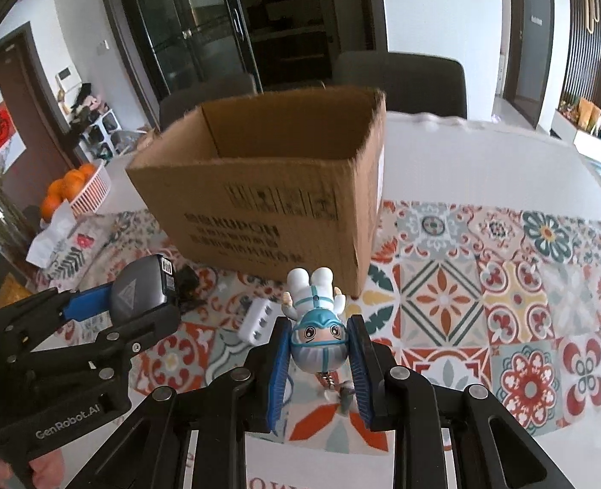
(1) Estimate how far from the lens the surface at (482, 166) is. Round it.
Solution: The surface at (482, 166) sits about 14 in away.
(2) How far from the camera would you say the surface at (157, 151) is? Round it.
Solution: It's about 10 in away.
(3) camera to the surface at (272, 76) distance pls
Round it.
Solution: I'd say 112 in.
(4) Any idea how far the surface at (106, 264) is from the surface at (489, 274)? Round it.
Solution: ~23 in
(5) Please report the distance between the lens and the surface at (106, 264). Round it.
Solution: Estimated at 15 in.
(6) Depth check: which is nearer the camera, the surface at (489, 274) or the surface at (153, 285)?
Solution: The surface at (153, 285) is the nearer one.
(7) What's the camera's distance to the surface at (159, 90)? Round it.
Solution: Approximately 56 in.
